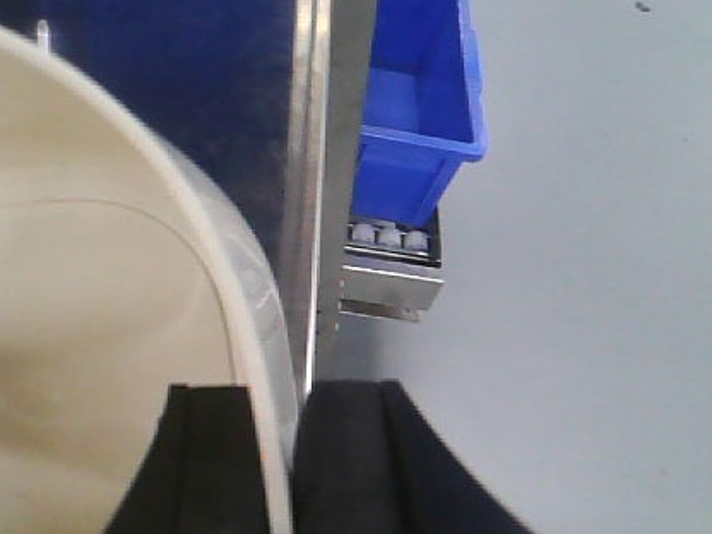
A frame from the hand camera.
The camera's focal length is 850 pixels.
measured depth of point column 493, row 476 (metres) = 1.17
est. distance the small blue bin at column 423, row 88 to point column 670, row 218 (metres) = 0.53
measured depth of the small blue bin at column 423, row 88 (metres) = 1.28
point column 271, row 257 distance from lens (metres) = 0.37
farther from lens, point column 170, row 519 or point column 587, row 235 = point column 587, row 235
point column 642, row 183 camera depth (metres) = 1.57
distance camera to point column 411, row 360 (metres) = 1.26
